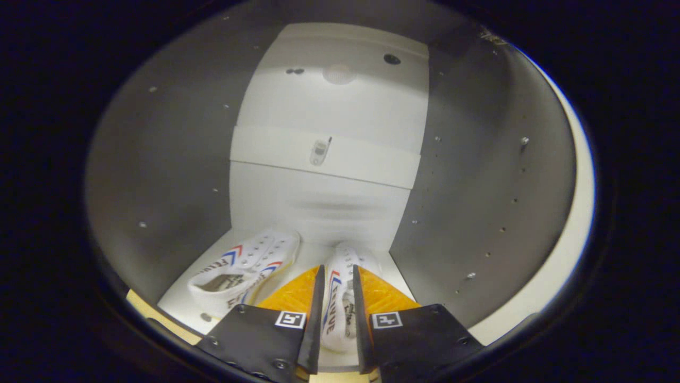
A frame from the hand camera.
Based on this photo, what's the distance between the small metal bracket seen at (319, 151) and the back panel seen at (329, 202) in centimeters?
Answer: ~10.9 cm
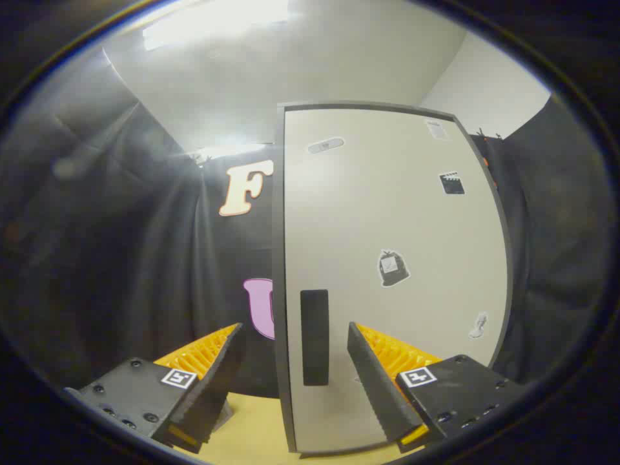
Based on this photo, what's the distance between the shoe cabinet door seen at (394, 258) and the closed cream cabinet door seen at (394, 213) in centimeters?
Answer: ~6.5 cm
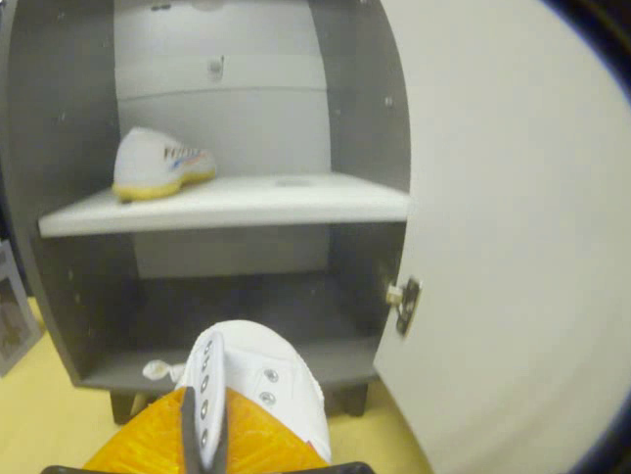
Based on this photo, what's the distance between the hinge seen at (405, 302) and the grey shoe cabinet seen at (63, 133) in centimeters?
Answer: ~40.0 cm
